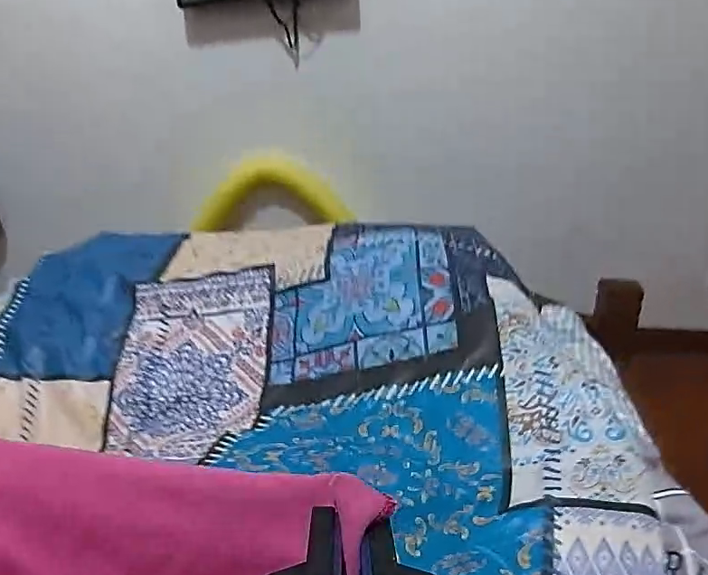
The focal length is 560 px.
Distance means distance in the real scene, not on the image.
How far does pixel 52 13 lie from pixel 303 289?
4.033 feet

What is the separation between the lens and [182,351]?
57.4 cm

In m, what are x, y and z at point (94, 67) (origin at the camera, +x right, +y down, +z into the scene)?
(-0.661, -0.606, 1.279)

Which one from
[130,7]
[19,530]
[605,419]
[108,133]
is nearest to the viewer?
[19,530]

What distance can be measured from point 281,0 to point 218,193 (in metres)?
0.511

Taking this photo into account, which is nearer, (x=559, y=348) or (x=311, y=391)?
(x=559, y=348)

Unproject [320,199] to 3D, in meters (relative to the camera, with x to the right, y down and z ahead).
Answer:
(-0.081, -0.219, 1.371)

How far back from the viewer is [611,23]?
113.6 centimetres

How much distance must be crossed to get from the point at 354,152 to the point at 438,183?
0.718ft

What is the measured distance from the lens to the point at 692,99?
1.184 meters

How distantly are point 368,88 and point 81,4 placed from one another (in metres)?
0.782

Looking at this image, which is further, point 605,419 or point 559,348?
point 559,348

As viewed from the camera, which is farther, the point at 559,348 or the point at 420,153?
the point at 420,153

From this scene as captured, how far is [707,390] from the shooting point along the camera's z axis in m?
1.317

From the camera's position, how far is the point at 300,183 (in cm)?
135.6

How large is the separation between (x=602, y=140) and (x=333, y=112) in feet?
2.163

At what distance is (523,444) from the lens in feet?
1.283

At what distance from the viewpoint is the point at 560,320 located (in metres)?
0.538

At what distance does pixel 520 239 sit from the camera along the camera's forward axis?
1401mm

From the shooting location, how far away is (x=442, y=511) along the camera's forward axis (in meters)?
0.342

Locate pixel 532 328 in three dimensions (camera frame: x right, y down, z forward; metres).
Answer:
(0.154, 0.032, 0.467)

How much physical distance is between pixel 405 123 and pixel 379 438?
3.321ft

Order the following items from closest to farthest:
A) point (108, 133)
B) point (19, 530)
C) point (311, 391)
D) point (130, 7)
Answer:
1. point (19, 530)
2. point (311, 391)
3. point (130, 7)
4. point (108, 133)
